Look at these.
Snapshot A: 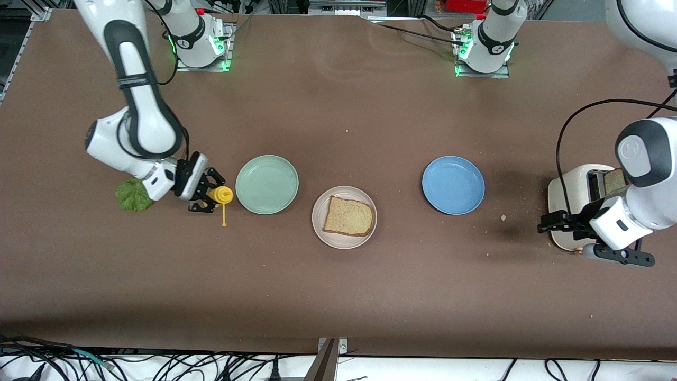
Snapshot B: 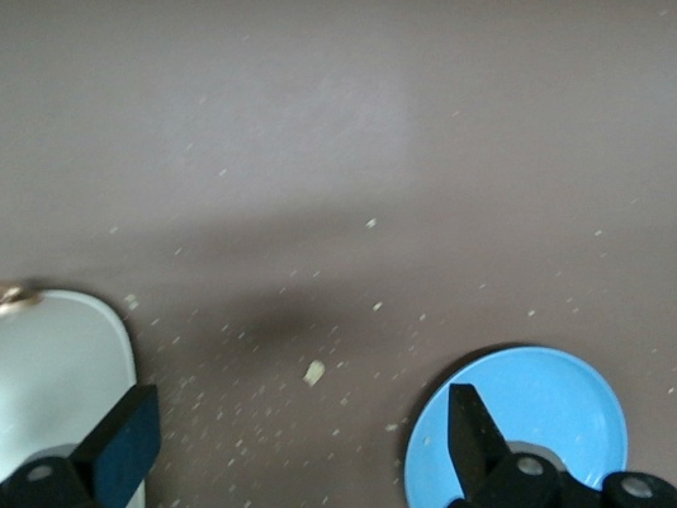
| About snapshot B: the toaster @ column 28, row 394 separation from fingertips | 17 cm. |
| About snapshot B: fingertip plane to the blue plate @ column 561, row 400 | 26 cm. |
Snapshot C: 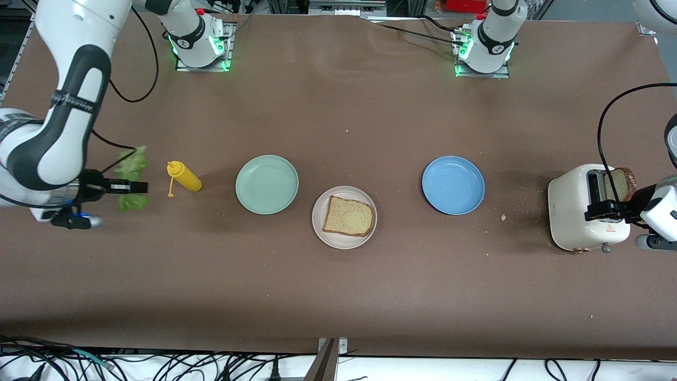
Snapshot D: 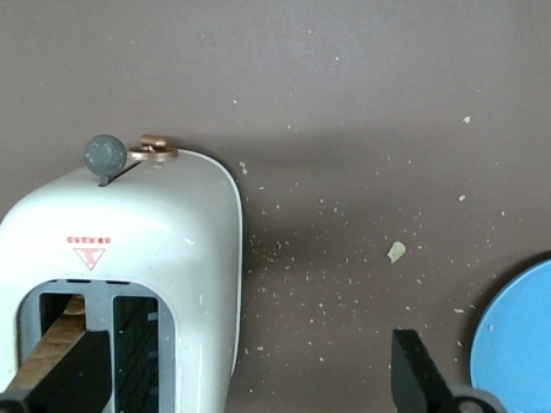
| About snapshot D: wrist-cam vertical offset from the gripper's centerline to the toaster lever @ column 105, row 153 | Up 6 cm. |
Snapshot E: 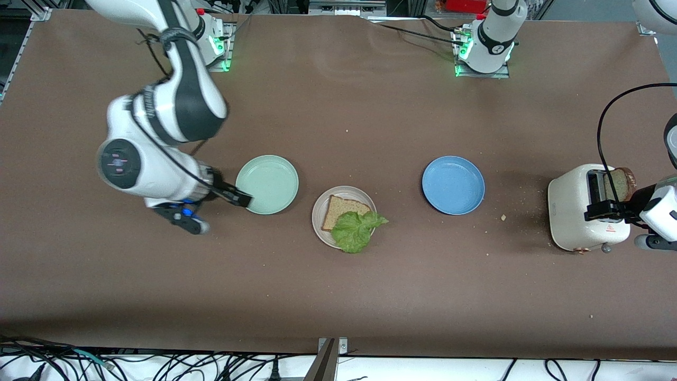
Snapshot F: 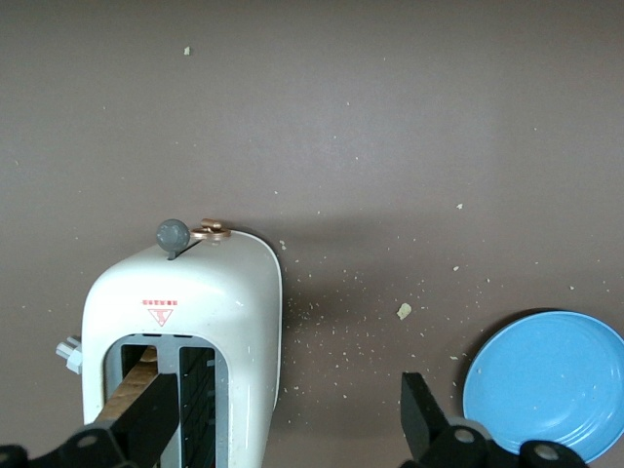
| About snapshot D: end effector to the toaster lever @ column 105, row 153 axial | 11 cm. |
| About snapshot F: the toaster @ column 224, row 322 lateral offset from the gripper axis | Left 5 cm. |
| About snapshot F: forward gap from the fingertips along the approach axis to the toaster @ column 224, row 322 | 10 cm. |
